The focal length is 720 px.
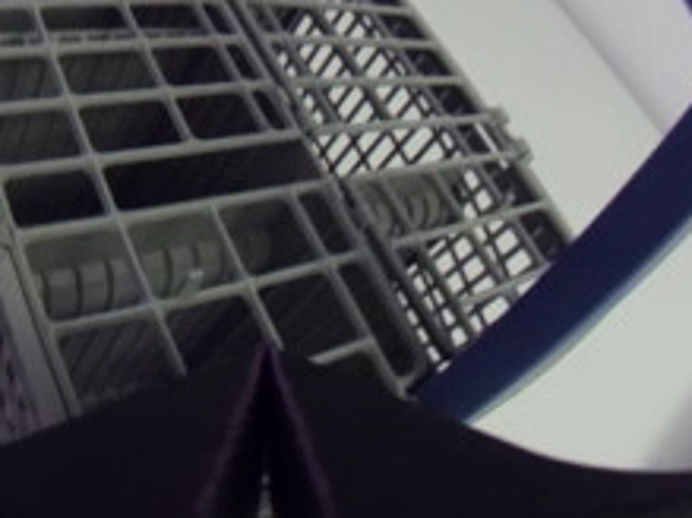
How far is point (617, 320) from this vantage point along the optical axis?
1.325 ft

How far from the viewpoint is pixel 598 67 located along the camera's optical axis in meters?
0.604

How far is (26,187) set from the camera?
111 millimetres

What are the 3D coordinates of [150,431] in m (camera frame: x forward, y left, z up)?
(0.066, 0.018, -0.017)

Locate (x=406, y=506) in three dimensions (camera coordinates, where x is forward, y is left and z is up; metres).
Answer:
(0.048, -0.004, -0.017)

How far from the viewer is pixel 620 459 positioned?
34.3cm

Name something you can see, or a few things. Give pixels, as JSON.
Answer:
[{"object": "basket wall", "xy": [146, 86]}]

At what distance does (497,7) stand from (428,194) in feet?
1.447

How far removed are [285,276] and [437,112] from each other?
0.080m

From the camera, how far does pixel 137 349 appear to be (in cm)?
11.2

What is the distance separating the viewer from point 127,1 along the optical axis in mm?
147

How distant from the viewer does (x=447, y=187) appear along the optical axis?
175mm

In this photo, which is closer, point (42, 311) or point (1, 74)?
point (42, 311)

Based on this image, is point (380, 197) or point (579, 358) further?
point (579, 358)

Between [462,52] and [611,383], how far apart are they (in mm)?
245

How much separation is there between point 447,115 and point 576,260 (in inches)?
3.44

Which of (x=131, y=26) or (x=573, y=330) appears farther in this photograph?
(x=131, y=26)

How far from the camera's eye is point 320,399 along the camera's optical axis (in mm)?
76
